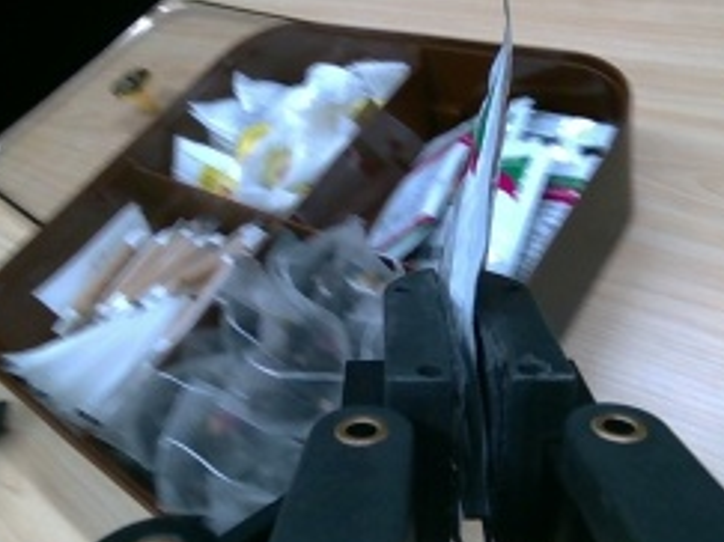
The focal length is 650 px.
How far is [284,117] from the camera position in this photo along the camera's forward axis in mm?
347

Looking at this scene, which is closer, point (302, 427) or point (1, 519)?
point (302, 427)

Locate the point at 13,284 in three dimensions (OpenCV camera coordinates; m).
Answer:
(-0.175, 0.007, 0.335)

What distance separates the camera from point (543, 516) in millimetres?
77

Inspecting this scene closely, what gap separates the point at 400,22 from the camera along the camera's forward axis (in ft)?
1.562

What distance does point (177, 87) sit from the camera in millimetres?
527

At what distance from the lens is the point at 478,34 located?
1.425ft

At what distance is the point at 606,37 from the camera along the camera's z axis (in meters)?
0.386

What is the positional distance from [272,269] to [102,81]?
1.279ft

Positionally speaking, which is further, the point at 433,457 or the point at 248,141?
the point at 248,141

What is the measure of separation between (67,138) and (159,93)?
0.274ft

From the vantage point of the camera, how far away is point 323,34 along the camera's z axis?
0.386 meters

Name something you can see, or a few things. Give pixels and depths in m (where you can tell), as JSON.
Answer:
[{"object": "tray", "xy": [594, 218], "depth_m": 0.258}, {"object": "packet", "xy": [484, 174]}]

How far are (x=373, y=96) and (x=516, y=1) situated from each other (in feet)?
0.504

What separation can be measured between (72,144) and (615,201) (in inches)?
16.85

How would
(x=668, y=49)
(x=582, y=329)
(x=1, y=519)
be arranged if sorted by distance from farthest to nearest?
(x=668, y=49), (x=1, y=519), (x=582, y=329)

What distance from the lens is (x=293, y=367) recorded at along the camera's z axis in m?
0.237

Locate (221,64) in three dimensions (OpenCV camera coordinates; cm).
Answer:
(-8.4, -12.5, 39.7)
